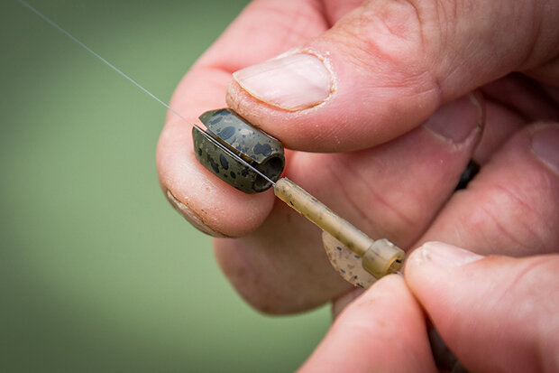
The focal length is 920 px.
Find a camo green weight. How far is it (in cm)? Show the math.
Location: (241, 146)
Edges: (199, 117), (278, 178)
Apparent size = sqrt((278 - 199)^2 + (178 - 117)^2) = 100 px
Real size: about 1.3 cm
Distance = focal length * real size / apparent size = 920 * 1.3 / 100 = 12.0 cm
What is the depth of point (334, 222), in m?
0.120
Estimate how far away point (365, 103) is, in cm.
12.9
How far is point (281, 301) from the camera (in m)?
0.179
